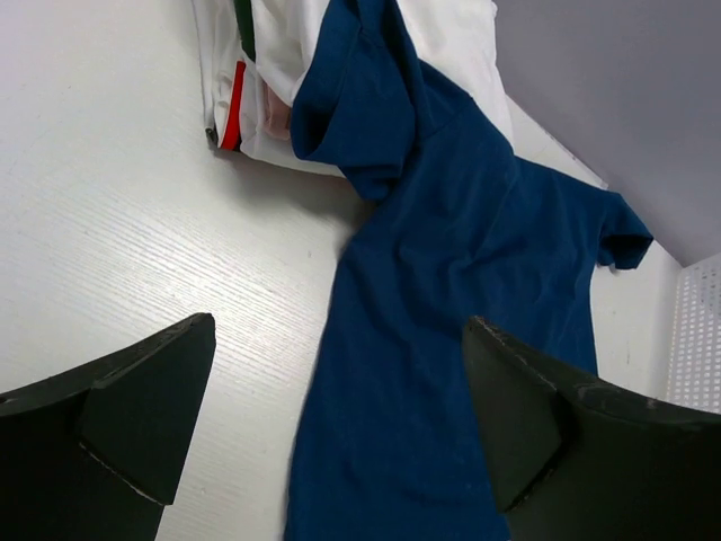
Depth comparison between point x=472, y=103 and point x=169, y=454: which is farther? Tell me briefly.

Point x=472, y=103 is the more distant one.

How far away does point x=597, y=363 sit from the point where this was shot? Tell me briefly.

Estimated at 59.1 cm.

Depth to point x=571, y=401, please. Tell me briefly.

7.5 cm or so.

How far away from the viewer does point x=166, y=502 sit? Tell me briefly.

I'd estimate 11.5 cm.

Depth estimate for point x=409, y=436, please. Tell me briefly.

That's 42.1 cm.

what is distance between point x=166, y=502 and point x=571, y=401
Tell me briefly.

Roughly 10.2 cm.

